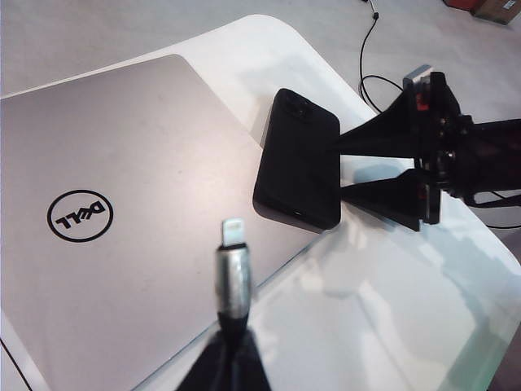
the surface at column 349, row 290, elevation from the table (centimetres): 0.0
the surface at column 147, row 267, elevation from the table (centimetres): 2.0
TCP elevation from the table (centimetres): 17.6
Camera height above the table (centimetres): 27.4
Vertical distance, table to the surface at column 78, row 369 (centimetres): 2.1
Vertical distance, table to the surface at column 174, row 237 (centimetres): 2.0
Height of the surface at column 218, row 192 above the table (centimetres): 2.0
